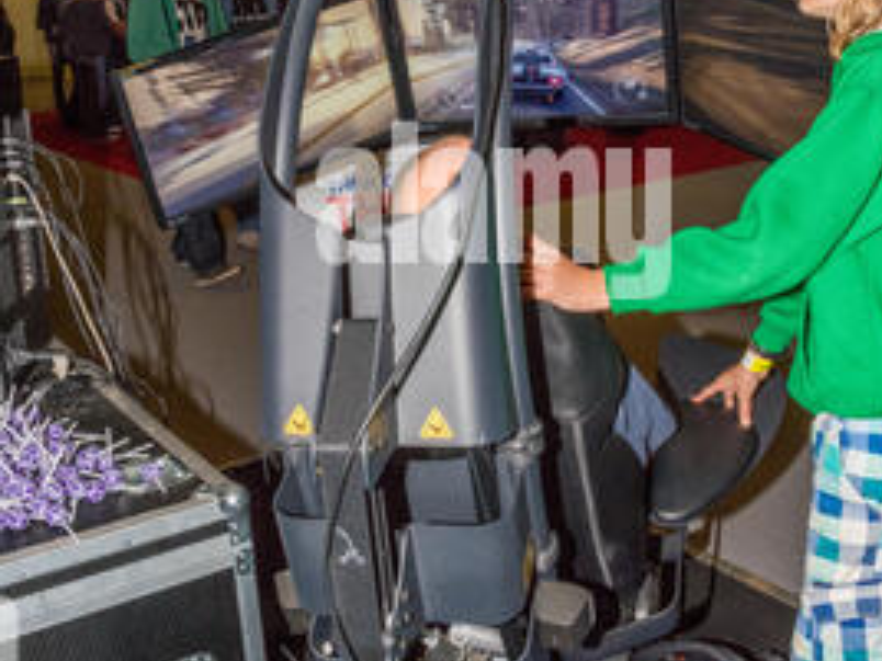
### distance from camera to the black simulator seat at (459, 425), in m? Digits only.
2.07

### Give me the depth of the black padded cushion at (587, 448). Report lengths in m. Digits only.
2.30

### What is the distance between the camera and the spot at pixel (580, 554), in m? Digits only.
2.35

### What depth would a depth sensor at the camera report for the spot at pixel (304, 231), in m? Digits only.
2.07

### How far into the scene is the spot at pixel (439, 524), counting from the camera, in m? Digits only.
2.12

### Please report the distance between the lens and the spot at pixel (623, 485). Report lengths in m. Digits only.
2.36

